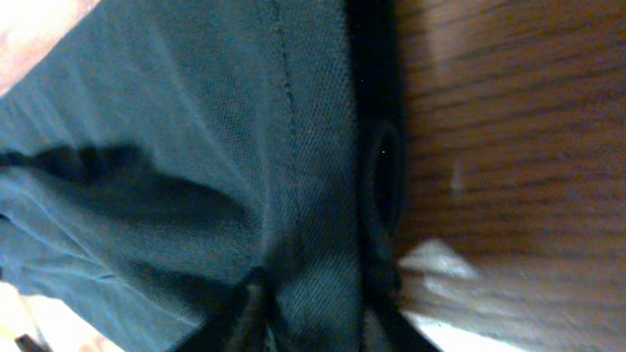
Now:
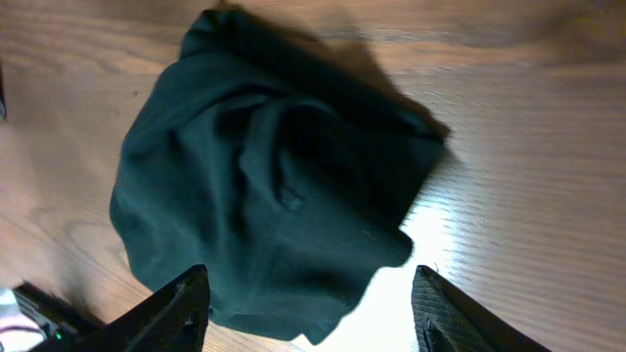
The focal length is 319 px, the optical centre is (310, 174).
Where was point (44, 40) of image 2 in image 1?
out of view
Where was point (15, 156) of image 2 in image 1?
out of view
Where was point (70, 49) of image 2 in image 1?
out of view
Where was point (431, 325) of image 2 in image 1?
on the gripper
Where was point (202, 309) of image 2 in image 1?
on the gripper
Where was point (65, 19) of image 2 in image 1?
out of view
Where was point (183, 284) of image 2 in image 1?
on the gripper
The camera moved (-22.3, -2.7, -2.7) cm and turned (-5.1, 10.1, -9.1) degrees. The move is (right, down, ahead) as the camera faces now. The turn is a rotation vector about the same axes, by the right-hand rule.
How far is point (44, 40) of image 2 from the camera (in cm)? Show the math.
Same point in image 1: out of view, so can't triangulate
Estimated depth ≈ 32.3 cm
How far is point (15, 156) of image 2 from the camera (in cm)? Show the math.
Same point in image 1: out of view, so can't triangulate
Estimated depth ≈ 44.4 cm
